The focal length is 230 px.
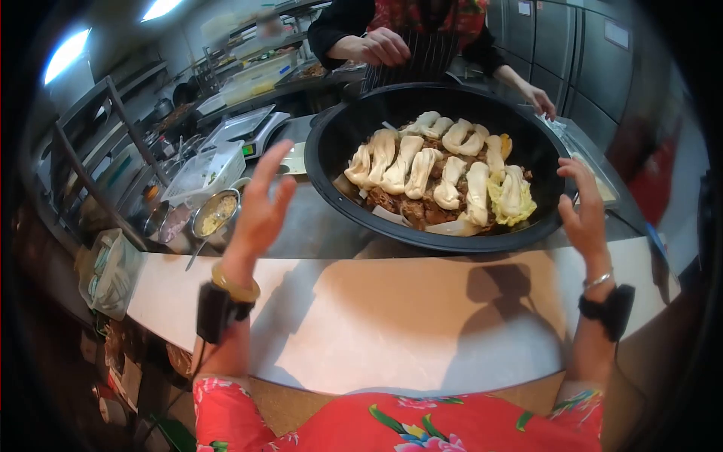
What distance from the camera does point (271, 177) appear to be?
0.244 meters

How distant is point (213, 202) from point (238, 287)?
402mm

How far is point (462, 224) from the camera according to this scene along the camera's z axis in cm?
33.1

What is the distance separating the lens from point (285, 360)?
316mm

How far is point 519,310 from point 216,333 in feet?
1.434

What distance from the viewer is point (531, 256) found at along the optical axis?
0.355 meters

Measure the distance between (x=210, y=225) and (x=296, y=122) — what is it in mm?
668

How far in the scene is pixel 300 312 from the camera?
0.366 meters

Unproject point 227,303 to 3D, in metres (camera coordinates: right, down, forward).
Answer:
(-0.154, 0.083, 0.216)

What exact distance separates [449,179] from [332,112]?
29.7 cm

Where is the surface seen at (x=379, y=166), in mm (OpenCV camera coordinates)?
(28, -113, 406)

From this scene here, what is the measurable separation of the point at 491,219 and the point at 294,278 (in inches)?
14.51

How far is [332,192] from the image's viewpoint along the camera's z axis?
31.2cm

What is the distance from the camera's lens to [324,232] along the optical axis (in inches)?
19.96

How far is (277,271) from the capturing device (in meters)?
0.420

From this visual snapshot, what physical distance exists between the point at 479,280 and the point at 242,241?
360 mm

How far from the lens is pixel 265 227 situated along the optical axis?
0.240 meters

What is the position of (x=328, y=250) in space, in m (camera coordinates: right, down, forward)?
(-0.074, 0.043, 0.474)
